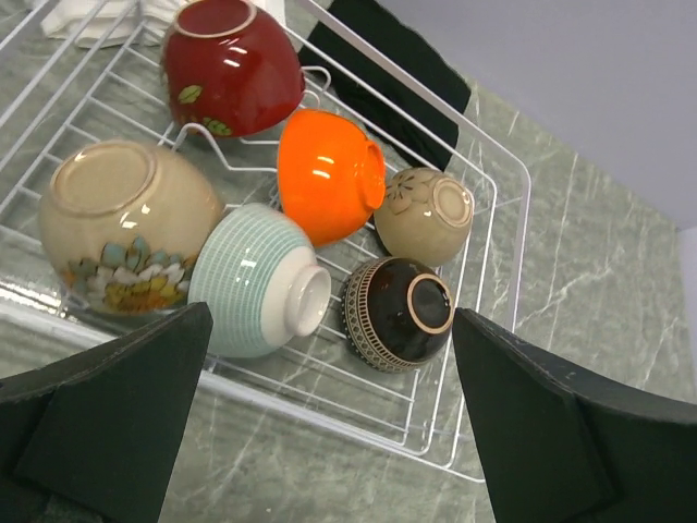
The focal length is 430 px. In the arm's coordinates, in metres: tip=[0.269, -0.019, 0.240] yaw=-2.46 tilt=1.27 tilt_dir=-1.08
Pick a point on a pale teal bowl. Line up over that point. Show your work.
Pale teal bowl: pixel (263, 283)
Going straight down, the gripper lands at: (189, 367)
Error right in the image ≈ 0.013 m
Error up in the image ≈ 0.042 m
Image right, in the arm's axes = (cos(yaw), sin(yaw)) = (cos(-2.46), sin(-2.46)) = (-0.777, -0.630)
Image up, in the arm's axes = (-sin(yaw), cos(yaw)) = (0.630, -0.777)
Move = error right × image right + error up × image up = 0.013 × (-0.777, -0.630) + 0.042 × (0.630, -0.777) = (0.016, -0.041) m
Goal = tip + move = (0.269, -0.019) + (0.016, -0.041) = (0.285, -0.060) m
Length of the move = √(0.016² + (-0.041)²) = 0.044 m
Lined up before the move (within 0.02 m)? 0.044 ≥ 0.02, so no
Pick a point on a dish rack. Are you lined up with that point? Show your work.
Dish rack: pixel (410, 414)
Going straight down, the gripper lands at: (189, 367)
Error right in the image ≈ 0.220 m
Error up in the image ≈ -0.034 m
Image right, in the arm's axes = (cos(yaw), sin(yaw)) = (cos(-2.46), sin(-2.46)) = (-0.777, -0.630)
Image up, in the arm's axes = (-sin(yaw), cos(yaw)) = (0.630, -0.777)
Move = error right × image right + error up × image up = 0.220 × (-0.777, -0.630) + (-0.034) × (0.630, -0.777) = (-0.192, -0.112) m
Goal = tip + move = (0.269, -0.019) + (-0.192, -0.112) = (0.077, -0.131) m
Length of the move = √((-0.192)² + (-0.112)²) = 0.222 m
Lined up (within 0.02 m)? 0.222 ≥ 0.02, so no
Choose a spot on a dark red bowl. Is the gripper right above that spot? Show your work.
Dark red bowl: pixel (233, 78)
Going straight down, the gripper lands at: (189, 367)
Error right in the image ≈ -0.017 m (as if seen from straight overhead; perspective puts the point's pixel right of the landing spot)
Error up in the image ≈ 0.188 m
Image right, in the arm's axes = (cos(yaw), sin(yaw)) = (cos(-2.46), sin(-2.46)) = (-0.777, -0.630)
Image up, in the arm's axes = (-sin(yaw), cos(yaw)) = (0.630, -0.777)
Move = error right × image right + error up × image up = -0.017 × (-0.777, -0.630) + 0.188 × (0.630, -0.777) = (0.132, -0.135) m
Goal = tip + move = (0.269, -0.019) + (0.132, -0.135) = (0.401, -0.154) m
Length of the move = √(0.132² + (-0.135)²) = 0.189 m
Lined up (within 0.02 m)? 0.189 ≥ 0.02, so no
